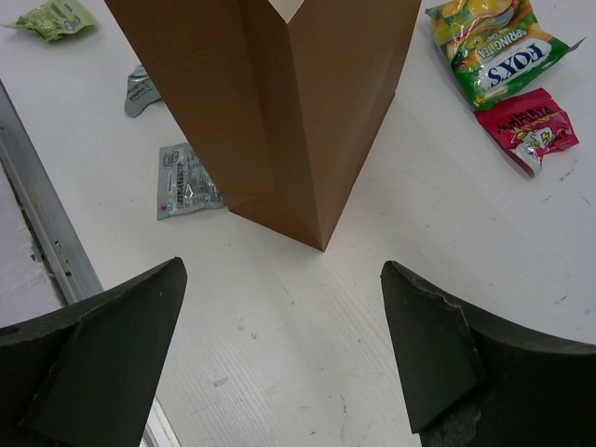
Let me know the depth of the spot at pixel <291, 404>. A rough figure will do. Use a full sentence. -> In camera coordinates, the spot at pixel <291, 404> has a depth of 33 centimeters.
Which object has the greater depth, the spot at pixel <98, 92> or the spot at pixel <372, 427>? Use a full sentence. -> Looking at the spot at pixel <98, 92> and the spot at pixel <372, 427>, the one further back is the spot at pixel <98, 92>.
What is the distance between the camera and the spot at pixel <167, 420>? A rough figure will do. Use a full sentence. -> In this image, the depth of the spot at pixel <167, 420> is roughly 33 centimeters.
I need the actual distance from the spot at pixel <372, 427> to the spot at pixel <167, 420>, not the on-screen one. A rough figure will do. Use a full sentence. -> The Euclidean distance from the spot at pixel <372, 427> to the spot at pixel <167, 420> measures 19 centimeters.
